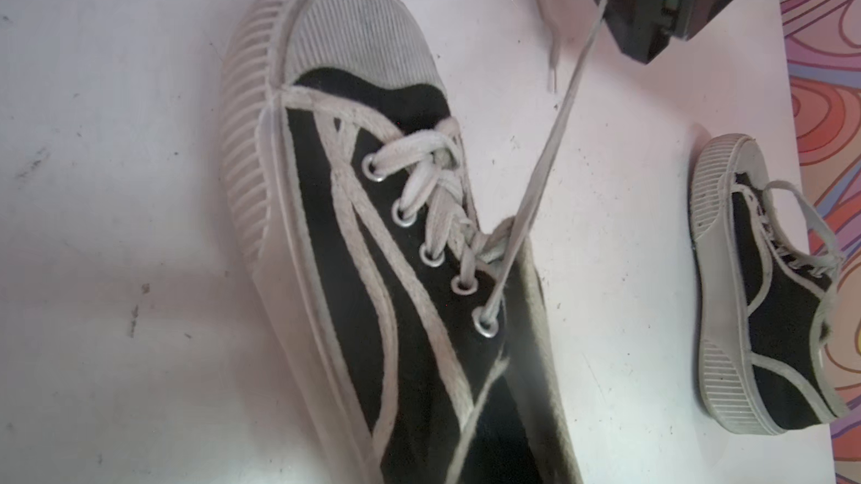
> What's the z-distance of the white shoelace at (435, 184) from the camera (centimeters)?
That's 11.0 centimeters.
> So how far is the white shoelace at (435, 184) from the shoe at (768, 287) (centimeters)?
Roughly 30.7 centimeters in a straight line.
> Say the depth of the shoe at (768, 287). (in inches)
I'd say 11.0 inches.
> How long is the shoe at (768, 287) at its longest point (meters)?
0.229 meters end to end.
